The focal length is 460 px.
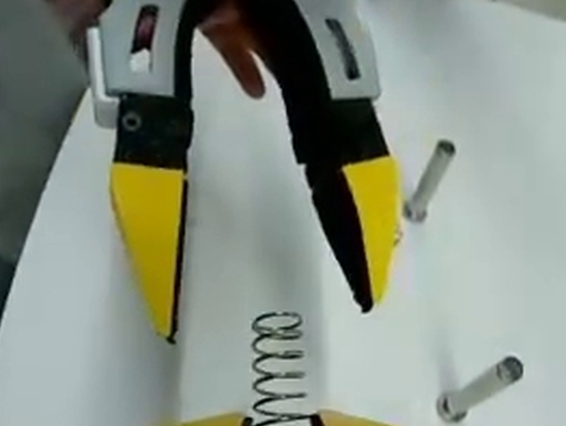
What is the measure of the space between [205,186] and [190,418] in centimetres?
13.9

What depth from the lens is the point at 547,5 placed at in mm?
2774

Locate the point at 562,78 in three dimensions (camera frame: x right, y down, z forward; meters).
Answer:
(0.330, -0.158, 0.448)

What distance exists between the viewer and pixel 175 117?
0.421ft

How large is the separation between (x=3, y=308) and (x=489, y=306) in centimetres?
28.6

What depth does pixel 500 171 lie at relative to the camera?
0.320 metres

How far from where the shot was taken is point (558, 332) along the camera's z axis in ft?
0.774

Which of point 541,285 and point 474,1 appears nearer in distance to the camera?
point 541,285

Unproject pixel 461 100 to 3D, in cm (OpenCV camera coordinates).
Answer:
(15.8, -10.0, 37.4)

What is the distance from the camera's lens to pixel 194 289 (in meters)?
0.228

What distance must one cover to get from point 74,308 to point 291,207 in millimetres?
137

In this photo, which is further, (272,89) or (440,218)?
(272,89)

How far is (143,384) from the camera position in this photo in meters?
0.193

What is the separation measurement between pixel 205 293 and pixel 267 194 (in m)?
0.077

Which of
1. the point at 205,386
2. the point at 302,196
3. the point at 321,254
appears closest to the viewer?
the point at 205,386

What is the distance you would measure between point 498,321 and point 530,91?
28.7 cm

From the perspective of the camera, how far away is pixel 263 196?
27.5 cm

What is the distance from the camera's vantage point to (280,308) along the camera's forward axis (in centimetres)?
22.8

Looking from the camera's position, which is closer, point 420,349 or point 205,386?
point 205,386

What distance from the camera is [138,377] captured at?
0.638 ft

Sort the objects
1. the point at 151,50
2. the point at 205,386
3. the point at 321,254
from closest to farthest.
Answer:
the point at 151,50 → the point at 205,386 → the point at 321,254

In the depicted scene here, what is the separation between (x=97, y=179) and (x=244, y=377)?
0.499ft

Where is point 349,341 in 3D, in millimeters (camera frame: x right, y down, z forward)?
(34, 64, 221)
